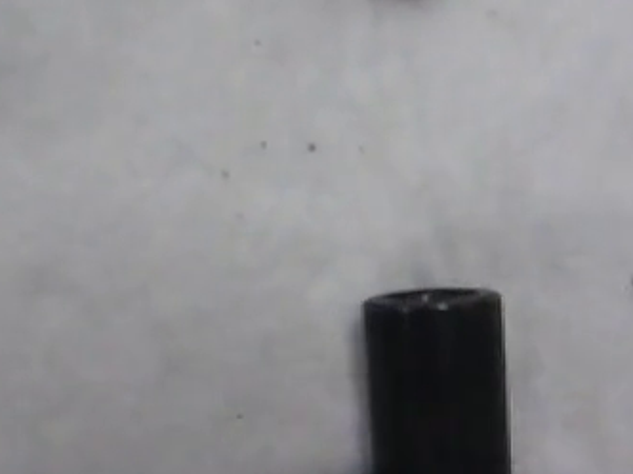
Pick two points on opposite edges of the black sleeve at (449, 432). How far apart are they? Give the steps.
Physical size: about 1.7 cm
Edge pixels: (370, 437), (507, 430)
Apparent size = sqrt((507 - 370)^2 + (437 - 430)^2) = 137 px
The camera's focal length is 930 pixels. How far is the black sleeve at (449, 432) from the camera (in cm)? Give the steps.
Distance = focal length * physical size / apparent size = 930 * 1.7 / 137 = 11.5 cm
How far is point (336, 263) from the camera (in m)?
0.121
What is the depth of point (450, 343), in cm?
11.1
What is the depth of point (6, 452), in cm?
11.5
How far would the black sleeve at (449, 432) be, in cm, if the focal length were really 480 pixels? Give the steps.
Distance = focal length * physical size / apparent size = 480 * 1.7 / 137 = 6.0 cm
